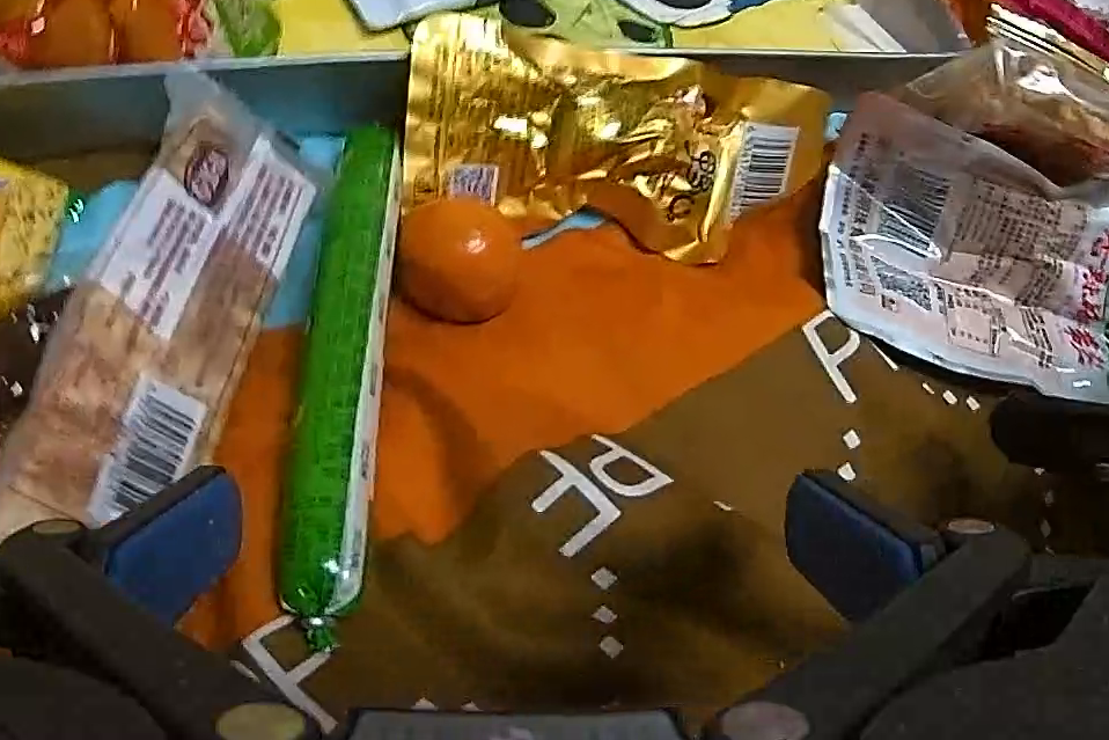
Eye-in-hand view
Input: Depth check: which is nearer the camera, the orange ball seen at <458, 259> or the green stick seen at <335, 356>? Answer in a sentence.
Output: Out of the orange ball seen at <458, 259> and the green stick seen at <335, 356>, closest to the camera is the green stick.
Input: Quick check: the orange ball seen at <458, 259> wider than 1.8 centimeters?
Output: yes
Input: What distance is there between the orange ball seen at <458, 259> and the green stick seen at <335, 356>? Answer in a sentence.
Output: The direct distance between the orange ball seen at <458, 259> and the green stick seen at <335, 356> works out to 4.6 centimeters.
